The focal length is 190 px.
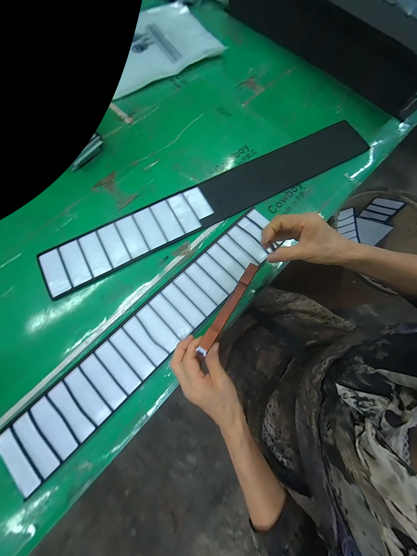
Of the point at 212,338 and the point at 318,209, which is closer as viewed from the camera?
the point at 212,338

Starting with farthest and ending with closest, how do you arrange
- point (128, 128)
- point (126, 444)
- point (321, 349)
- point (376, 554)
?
point (128, 128) → point (321, 349) → point (126, 444) → point (376, 554)

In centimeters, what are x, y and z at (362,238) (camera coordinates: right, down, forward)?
(64.3, -16.6, 78.4)

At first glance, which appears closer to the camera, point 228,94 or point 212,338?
point 212,338

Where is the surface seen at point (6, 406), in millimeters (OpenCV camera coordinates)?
(-314, 200, 292)

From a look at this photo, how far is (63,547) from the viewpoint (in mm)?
773

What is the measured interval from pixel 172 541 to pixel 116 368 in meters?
1.045

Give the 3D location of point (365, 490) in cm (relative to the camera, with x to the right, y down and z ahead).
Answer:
(10.8, 14.5, 12.9)

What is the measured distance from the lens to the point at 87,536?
28.75 inches

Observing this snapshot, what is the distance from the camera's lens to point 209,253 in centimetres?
35.9

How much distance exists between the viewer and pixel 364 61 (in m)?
0.460

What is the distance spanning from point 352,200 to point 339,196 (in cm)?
40.2

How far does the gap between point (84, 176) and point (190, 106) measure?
1.009ft

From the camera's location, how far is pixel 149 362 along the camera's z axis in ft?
1.000

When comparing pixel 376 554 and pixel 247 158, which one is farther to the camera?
pixel 247 158

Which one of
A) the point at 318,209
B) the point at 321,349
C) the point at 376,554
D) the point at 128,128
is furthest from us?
the point at 128,128

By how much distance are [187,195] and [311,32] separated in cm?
59.5

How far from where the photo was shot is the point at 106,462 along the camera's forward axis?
0.872 ft

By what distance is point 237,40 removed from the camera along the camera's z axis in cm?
55.1

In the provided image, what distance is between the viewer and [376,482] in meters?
0.128

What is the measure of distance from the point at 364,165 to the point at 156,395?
64.6 cm

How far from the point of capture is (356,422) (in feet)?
0.522

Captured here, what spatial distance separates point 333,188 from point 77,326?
58.0 cm
